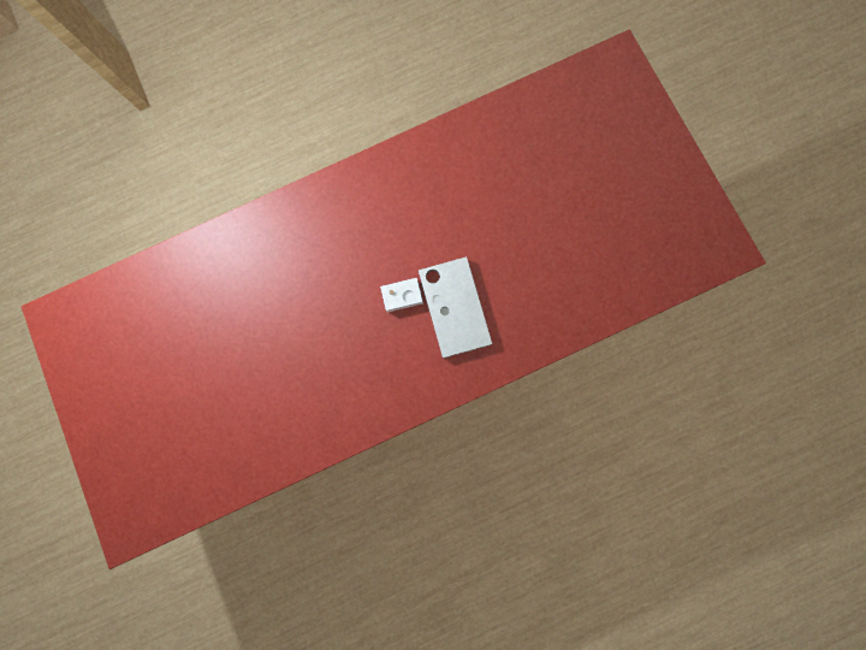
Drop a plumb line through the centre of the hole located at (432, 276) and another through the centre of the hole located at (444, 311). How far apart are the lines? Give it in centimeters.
8 cm

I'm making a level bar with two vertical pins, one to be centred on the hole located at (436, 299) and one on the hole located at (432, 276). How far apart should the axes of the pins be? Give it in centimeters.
5 cm

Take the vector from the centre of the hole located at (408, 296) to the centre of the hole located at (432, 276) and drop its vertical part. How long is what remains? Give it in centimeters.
7 cm

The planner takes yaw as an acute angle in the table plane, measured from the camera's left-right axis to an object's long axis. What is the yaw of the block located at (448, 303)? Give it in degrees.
75°

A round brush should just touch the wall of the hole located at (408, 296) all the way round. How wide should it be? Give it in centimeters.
3 cm

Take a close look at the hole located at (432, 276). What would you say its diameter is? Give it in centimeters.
3 cm

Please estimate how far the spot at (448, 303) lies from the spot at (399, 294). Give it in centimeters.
10 cm

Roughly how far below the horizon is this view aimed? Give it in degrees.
82°

